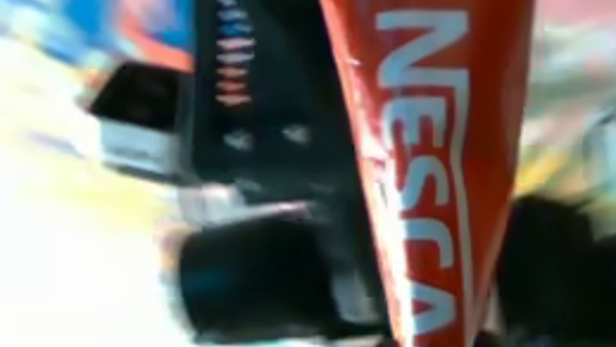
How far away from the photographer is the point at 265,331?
369 millimetres

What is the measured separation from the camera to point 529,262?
15.27 inches

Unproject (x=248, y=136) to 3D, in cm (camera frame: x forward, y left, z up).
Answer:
(25.6, 1.8, 1.2)

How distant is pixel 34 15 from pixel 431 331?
112.1cm

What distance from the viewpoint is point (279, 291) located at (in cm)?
36.4

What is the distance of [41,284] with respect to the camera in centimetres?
141.8

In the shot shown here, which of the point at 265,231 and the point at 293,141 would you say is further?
the point at 265,231

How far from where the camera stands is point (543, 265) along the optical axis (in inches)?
15.20

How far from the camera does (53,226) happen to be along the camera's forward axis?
134.1 centimetres

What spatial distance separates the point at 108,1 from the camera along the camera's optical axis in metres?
1.08

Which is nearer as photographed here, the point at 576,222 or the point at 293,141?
the point at 293,141

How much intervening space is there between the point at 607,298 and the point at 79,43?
2.989ft

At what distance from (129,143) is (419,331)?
0.871 feet

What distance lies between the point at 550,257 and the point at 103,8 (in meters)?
0.85

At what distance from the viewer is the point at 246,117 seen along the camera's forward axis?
254mm

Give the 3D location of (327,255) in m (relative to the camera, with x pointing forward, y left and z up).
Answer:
(0.352, -0.010, -0.036)
